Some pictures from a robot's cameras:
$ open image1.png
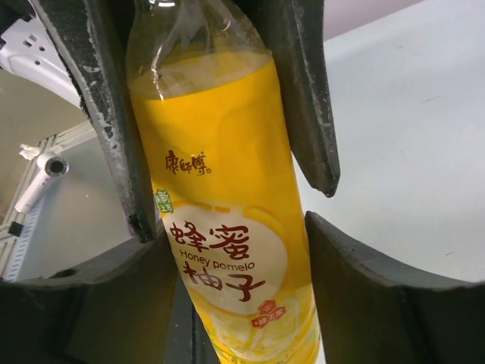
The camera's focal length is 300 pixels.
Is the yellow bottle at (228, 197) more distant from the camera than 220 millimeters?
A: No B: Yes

A

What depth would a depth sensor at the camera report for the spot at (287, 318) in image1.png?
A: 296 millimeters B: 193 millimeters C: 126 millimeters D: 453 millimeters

C

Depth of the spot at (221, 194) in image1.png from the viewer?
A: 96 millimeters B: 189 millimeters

A

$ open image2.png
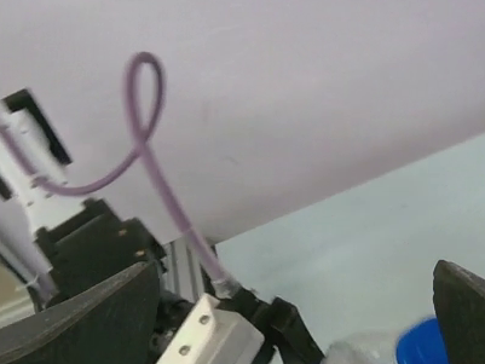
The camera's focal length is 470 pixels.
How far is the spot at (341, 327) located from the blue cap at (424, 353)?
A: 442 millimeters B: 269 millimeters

A

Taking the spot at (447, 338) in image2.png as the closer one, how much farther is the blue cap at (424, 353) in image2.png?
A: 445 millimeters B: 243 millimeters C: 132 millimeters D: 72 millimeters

D

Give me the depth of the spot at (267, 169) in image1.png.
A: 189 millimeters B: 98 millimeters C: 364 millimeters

B

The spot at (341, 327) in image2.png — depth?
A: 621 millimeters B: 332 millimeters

A

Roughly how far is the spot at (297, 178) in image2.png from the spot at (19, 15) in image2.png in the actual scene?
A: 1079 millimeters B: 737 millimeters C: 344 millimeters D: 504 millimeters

D

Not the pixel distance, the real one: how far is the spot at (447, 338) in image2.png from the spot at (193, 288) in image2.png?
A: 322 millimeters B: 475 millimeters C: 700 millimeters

C

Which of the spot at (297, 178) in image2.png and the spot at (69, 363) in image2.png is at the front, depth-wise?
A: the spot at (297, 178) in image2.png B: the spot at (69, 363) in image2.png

B

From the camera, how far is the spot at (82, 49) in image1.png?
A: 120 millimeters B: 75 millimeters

B

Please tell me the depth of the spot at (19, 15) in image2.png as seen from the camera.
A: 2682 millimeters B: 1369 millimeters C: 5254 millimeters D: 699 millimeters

D

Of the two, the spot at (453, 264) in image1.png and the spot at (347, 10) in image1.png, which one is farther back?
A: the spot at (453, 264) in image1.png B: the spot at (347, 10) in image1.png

B

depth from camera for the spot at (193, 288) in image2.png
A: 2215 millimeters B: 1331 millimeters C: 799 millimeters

C

